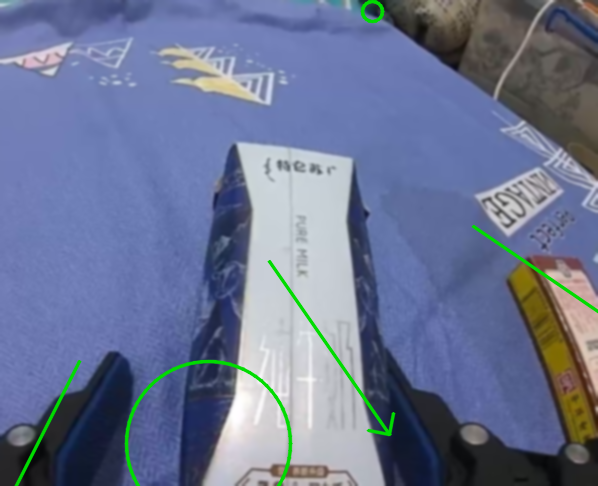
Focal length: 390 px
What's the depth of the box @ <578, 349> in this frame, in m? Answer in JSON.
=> {"answer_m": 0.149}
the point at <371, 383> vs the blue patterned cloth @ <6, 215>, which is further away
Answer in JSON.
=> {"answer": "blue patterned cloth @ <6, 215>"}
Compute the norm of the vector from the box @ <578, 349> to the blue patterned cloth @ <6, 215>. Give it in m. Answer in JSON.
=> {"answer_m": 0.281}
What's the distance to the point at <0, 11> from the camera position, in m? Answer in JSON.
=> {"answer_m": 0.282}
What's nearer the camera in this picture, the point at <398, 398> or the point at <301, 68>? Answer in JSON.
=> {"answer": "point at <398, 398>"}
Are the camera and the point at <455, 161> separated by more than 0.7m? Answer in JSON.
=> {"answer": false}
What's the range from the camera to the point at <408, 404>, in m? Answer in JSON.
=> {"answer_m": 0.088}
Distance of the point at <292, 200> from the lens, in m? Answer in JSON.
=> {"answer_m": 0.117}
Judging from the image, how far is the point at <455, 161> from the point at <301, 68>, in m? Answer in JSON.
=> {"answer_m": 0.164}
